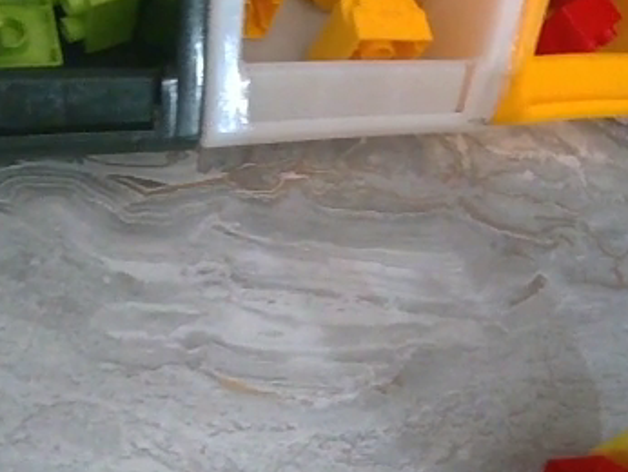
[request] Am I right that the spot at [142, 129] is closer to the camera than the spot at [294, 278], or not? Answer yes or no.
[reply] Yes
[request] Am I right that the spot at [461, 314] is closer to the camera than the spot at [20, 24], or not? Answer yes or no.
[reply] No
[request] Am I right that the spot at [354, 53] is closer to the camera than the spot at [169, 454], or not? Answer yes or no.
[reply] No
[request] At what distance from the camera does the spot at [175, 166] appear?
[reply] About 27.2 cm from the camera.
